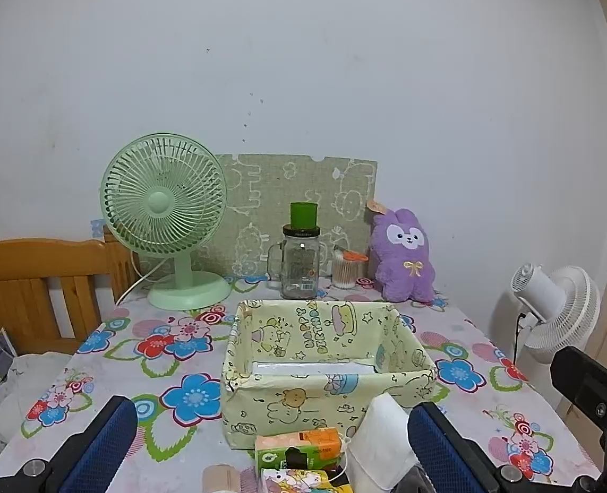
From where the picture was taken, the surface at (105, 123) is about 62 centimeters away.
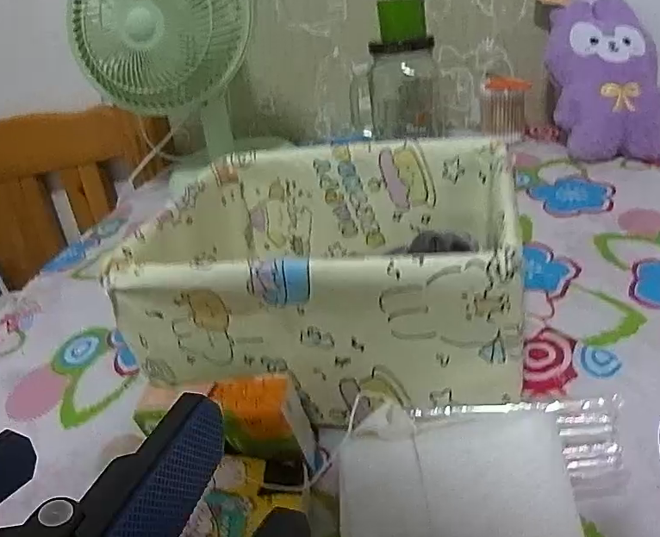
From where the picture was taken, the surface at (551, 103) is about 62 centimeters away.
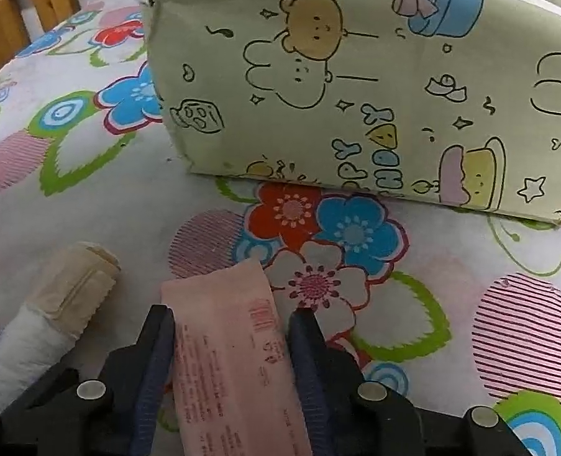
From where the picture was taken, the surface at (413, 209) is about 16 centimeters away.
